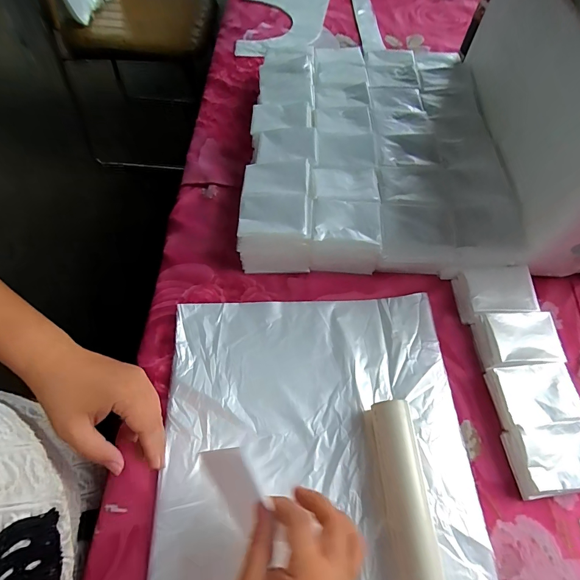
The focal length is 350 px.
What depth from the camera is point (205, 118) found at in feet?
2.158

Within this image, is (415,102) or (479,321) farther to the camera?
(415,102)

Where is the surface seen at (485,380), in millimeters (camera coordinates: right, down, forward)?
(229, 106, 401)

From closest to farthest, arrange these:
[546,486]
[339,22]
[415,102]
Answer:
[546,486] < [415,102] < [339,22]

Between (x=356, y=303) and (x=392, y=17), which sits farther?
(x=392, y=17)

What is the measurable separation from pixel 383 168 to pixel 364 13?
584 mm

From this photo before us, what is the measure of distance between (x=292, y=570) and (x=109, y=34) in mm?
1490

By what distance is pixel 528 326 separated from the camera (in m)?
0.408

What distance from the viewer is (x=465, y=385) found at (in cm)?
39.8

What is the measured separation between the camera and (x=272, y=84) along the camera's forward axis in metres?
0.592

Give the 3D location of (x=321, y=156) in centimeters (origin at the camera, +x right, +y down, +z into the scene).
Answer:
(4.5, -18.6, 50.0)

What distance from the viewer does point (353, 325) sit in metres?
0.434

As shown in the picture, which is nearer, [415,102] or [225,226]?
[225,226]

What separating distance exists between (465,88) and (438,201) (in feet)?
0.897

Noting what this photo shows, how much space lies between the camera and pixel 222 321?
42.7cm

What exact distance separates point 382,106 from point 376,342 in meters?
0.380

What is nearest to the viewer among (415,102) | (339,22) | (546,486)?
(546,486)

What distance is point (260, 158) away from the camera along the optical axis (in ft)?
1.671

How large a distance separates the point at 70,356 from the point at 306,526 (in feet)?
0.763

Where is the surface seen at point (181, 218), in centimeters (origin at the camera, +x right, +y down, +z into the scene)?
(-15.9, -10.5, 52.9)

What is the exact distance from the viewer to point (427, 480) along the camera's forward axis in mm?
341

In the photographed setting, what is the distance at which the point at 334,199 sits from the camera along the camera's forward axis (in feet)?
1.492

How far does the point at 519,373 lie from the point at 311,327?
0.239 metres
